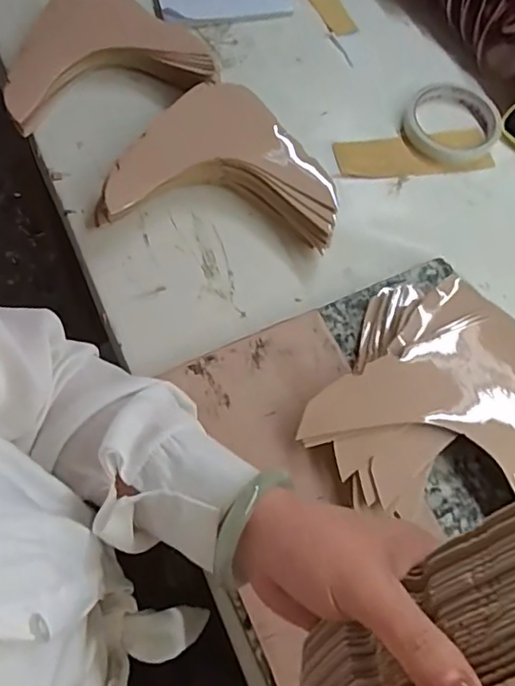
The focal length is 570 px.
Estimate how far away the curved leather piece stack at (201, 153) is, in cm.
50.9
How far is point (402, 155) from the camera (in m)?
0.543
